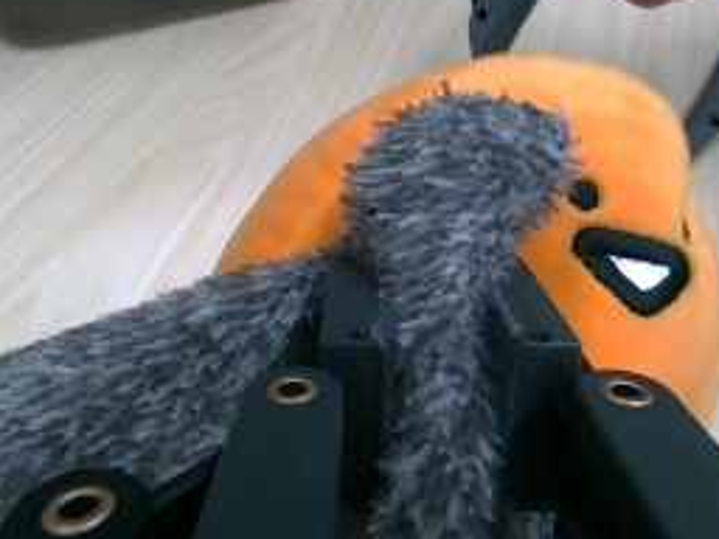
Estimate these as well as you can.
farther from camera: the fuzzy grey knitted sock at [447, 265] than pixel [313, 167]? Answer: no
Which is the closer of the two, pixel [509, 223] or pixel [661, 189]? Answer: pixel [509, 223]
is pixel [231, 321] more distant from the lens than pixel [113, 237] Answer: no
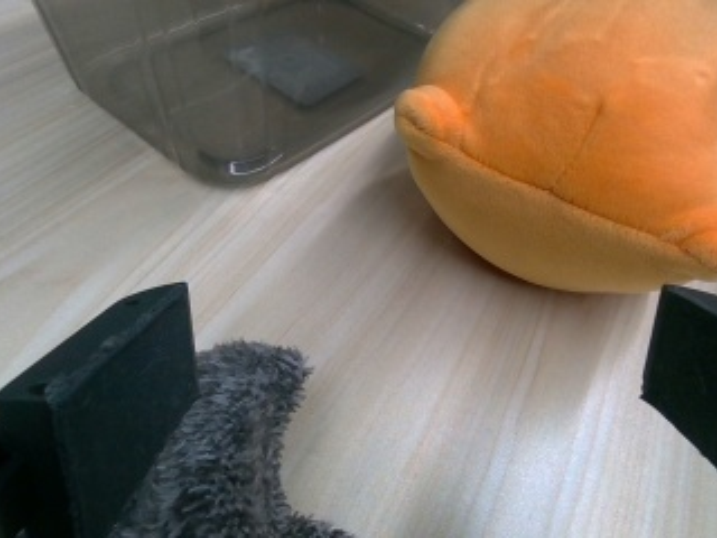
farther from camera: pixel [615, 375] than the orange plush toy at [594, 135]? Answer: yes
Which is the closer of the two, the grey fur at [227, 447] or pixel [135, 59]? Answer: grey fur at [227, 447]
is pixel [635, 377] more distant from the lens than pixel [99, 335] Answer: yes
